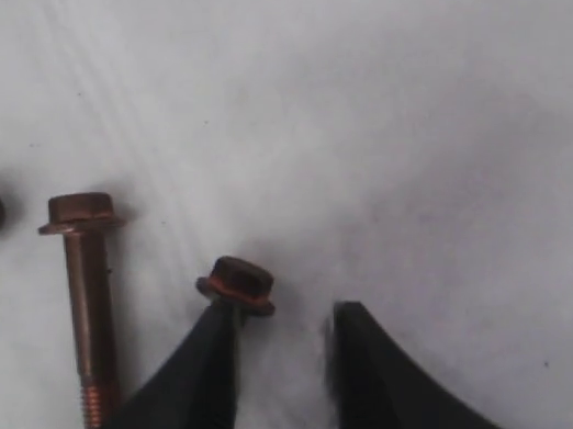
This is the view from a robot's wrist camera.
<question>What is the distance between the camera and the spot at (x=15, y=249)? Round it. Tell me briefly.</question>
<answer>I'd estimate 0.15 meters.</answer>
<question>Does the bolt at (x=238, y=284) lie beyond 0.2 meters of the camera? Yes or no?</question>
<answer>No</answer>
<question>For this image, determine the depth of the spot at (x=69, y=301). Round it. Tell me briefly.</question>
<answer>0.15 meters or so.</answer>
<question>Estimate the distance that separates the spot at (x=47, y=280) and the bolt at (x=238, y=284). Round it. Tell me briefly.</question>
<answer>Somewhere around 0.06 meters.</answer>
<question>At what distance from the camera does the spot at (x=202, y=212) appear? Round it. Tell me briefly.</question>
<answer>0.15 meters, roughly.</answer>
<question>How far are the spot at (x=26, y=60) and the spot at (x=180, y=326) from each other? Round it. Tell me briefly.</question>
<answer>0.09 meters</answer>
